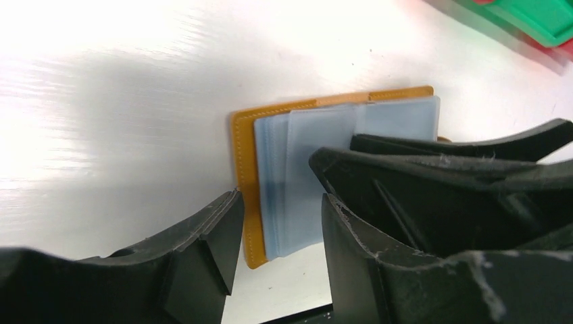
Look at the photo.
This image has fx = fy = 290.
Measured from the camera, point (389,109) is 21.0 cm away.
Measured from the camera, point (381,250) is 7.5 cm away.
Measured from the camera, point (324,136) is 18.6 cm away.
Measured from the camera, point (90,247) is 14.4 cm away.
